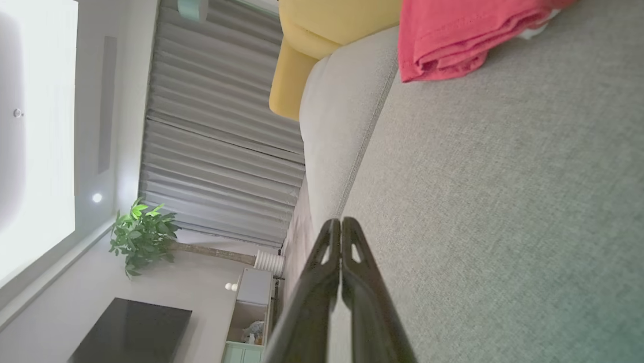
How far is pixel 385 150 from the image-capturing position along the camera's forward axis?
0.32 meters

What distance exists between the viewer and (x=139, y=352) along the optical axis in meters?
2.25

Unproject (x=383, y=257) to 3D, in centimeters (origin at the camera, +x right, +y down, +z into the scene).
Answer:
(5.5, 6.8, 24.8)

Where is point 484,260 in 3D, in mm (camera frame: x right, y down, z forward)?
(89, 43, 147)

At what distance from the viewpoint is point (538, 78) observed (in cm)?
14.9

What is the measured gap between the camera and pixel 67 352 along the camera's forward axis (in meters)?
2.16

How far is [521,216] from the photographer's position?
5.29 inches

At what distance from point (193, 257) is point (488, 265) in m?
3.95

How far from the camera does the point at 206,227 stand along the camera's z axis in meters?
4.22

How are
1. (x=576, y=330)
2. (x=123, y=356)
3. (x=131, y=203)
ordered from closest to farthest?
1. (x=576, y=330)
2. (x=123, y=356)
3. (x=131, y=203)

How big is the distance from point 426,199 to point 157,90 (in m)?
4.08

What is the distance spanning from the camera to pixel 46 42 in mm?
2440

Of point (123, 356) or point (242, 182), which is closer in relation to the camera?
point (123, 356)

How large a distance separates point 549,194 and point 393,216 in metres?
0.14

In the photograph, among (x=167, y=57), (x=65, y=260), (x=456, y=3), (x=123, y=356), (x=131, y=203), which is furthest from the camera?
(x=131, y=203)

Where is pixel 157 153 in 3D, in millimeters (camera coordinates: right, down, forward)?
(-2130, -361, 3823)

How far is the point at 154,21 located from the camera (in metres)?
3.29

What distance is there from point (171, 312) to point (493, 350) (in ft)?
10.54

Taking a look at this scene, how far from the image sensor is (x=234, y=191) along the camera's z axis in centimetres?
406.4

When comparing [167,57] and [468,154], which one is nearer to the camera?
[468,154]

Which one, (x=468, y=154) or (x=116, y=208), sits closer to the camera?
(x=468, y=154)

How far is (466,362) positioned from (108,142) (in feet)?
14.44

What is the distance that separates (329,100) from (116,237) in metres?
3.30
